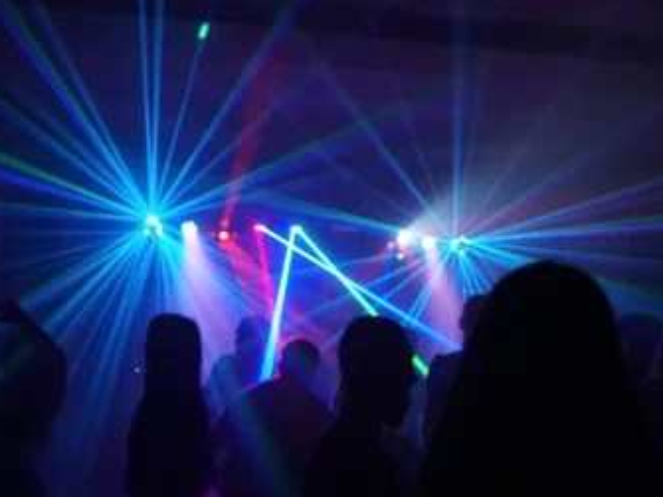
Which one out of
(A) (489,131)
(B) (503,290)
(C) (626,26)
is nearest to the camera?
(B) (503,290)

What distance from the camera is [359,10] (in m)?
5.87

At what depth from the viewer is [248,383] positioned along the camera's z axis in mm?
4616

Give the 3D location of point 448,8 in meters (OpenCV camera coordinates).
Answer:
(0.82, -1.70, 5.84)

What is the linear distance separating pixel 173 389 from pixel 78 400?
29.5 feet

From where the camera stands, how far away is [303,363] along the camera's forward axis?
3.72m

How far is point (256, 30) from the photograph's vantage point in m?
6.19

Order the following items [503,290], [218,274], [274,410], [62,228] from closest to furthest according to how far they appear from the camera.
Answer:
[503,290]
[274,410]
[62,228]
[218,274]

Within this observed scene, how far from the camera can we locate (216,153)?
1009cm

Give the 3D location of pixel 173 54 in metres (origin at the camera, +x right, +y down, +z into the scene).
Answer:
(-1.34, -1.63, 6.70)

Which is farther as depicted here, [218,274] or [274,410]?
[218,274]

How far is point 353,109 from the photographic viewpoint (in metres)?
8.32

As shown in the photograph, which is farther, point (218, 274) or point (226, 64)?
point (218, 274)

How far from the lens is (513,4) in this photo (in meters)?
5.84

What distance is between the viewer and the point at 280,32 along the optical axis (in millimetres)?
6135

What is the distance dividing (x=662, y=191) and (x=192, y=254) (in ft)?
22.9

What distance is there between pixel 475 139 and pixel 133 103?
393 cm

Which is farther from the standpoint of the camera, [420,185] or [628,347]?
[420,185]

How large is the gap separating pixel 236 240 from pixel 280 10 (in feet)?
24.6

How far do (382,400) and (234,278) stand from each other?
37.0ft

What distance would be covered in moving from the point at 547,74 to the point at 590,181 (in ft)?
12.6

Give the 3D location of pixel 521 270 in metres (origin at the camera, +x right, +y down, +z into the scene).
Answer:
(0.31, 0.04, 1.34)

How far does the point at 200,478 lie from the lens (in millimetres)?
2814
